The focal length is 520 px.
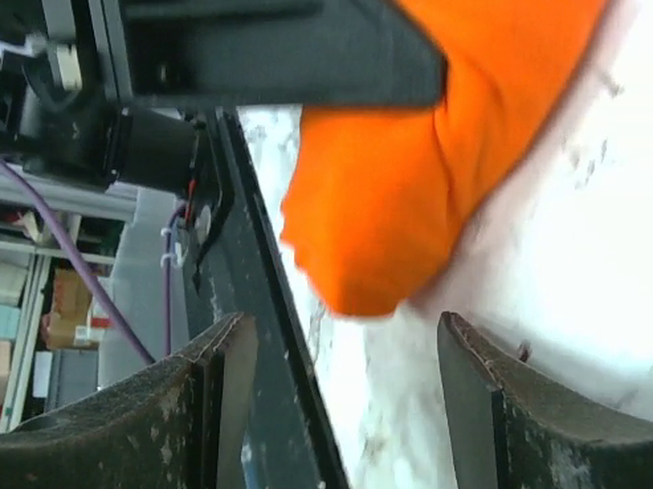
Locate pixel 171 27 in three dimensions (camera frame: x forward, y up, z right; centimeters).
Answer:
(14.1, 5.7, -4.1)

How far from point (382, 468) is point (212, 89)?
0.133m

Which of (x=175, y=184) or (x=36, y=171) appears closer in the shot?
(x=36, y=171)

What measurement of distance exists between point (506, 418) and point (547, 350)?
57 millimetres

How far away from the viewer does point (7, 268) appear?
2.795 metres

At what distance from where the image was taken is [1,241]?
2.838m

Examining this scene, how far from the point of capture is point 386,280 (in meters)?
0.144

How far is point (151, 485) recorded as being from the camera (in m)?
0.078

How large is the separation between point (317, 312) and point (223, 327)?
110mm

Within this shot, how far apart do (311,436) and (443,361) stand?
0.366ft

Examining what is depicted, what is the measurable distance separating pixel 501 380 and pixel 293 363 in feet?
0.582

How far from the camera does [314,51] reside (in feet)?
0.432

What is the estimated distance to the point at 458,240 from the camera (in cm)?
16.1

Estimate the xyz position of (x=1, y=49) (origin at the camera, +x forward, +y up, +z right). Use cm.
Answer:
(36.0, 12.8, -21.4)

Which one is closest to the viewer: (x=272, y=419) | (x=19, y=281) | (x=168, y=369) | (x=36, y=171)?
(x=168, y=369)

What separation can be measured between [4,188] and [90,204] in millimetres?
112

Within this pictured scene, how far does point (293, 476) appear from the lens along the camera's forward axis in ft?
0.762

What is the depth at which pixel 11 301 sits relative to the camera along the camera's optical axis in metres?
2.694

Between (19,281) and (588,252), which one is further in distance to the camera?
(19,281)

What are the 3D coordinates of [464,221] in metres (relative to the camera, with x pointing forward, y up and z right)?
(0.148, 0.006, 0.040)

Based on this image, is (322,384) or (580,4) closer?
(580,4)

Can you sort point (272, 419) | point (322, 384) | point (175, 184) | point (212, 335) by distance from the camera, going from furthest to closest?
point (175, 184)
point (272, 419)
point (322, 384)
point (212, 335)

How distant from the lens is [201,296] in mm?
394
